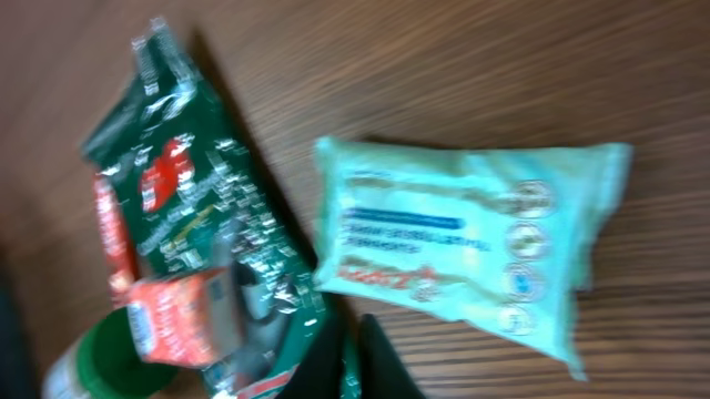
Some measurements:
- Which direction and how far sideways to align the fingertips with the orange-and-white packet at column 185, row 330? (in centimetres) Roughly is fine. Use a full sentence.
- The side-to-side move that centers the gripper on the orange-and-white packet at column 185, row 330 is 10 centimetres to the left.
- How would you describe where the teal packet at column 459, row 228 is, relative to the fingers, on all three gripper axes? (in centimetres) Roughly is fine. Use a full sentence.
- For the tool tip to get to the teal packet at column 459, row 228, move it 4 centimetres to the right, 0 centimetres up and 5 centimetres forward.
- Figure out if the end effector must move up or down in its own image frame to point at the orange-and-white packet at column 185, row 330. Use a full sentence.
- To be aimed dead at the orange-and-white packet at column 185, row 330, I should move in my camera view down.
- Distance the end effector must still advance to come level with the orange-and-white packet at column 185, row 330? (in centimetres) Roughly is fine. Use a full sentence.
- Ignoring sideways offset, the orange-and-white packet at column 185, row 330 is ahead of the fingertips along the tool axis by 9 centimetres.
